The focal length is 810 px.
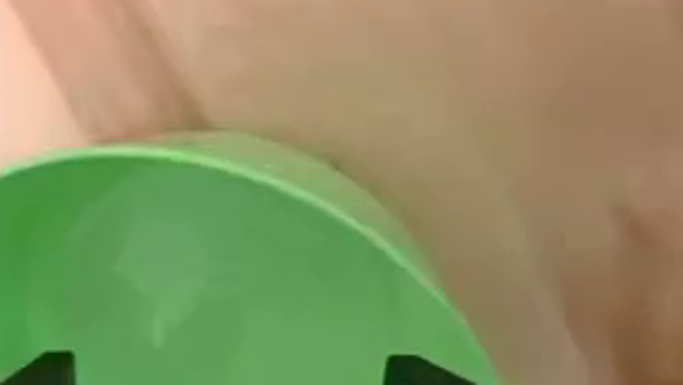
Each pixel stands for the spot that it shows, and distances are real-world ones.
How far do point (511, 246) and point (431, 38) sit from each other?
0.143 ft

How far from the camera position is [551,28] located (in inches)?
5.98

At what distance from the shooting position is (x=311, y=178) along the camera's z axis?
140mm

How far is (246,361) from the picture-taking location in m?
0.179

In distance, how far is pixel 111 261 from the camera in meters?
0.173

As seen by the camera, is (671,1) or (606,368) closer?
(671,1)

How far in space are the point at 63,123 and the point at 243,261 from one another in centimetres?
4.9

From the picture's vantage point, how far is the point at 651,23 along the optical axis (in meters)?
0.150

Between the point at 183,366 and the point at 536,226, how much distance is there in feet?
0.264

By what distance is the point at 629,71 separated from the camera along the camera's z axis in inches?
6.02

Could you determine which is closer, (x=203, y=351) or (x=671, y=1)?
(x=671, y=1)

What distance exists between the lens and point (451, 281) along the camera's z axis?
0.172 m

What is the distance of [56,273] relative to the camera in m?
0.170

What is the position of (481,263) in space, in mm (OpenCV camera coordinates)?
(27, 14, 170)

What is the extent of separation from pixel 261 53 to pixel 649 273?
0.084 metres

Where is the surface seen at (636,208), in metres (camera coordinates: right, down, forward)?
(0.052, 0.003, 0.162)

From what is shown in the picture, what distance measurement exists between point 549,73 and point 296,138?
47 mm

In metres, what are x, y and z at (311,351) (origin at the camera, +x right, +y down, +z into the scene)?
(-0.007, 0.034, 0.176)

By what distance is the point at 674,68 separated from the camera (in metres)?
0.152

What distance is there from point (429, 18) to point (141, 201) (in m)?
0.067
